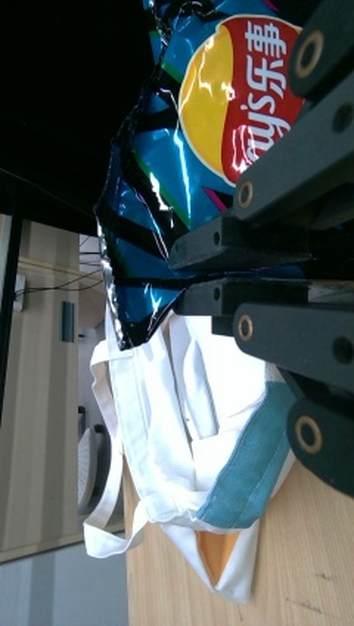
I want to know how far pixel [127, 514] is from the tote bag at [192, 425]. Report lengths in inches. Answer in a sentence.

Pixel [127, 514] and the tote bag at [192, 425] are 8.4 inches apart.

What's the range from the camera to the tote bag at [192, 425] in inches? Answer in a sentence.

The picture puts the tote bag at [192, 425] at a depth of 12.8 inches.

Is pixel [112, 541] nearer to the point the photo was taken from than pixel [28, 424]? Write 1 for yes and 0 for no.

1

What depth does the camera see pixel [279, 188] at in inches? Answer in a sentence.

The depth of pixel [279, 188] is 2.4 inches.

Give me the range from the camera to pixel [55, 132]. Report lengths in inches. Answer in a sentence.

The depth at pixel [55, 132] is 54.3 inches.

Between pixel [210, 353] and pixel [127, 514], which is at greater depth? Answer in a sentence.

Between pixel [210, 353] and pixel [127, 514], the greater distance from the camera belongs to pixel [127, 514].

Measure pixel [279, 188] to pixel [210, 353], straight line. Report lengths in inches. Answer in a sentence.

Between pixel [279, 188] and pixel [210, 353], the distance is 10.9 inches.

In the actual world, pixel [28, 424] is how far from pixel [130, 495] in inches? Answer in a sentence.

As the crow flies, pixel [28, 424] to pixel [130, 495] is 40.0 inches.

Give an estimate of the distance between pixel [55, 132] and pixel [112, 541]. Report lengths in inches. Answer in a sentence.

Pixel [55, 132] and pixel [112, 541] sit about 60.7 inches from each other.

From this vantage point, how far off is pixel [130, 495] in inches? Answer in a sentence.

The picture puts pixel [130, 495] at a depth of 17.3 inches.

